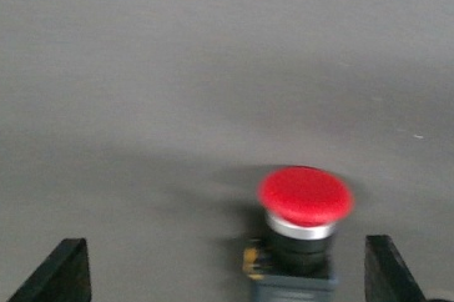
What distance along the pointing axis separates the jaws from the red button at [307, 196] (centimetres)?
4.0 cm.
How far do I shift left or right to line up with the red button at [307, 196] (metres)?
0.030 m right.
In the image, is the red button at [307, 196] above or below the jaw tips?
Above.
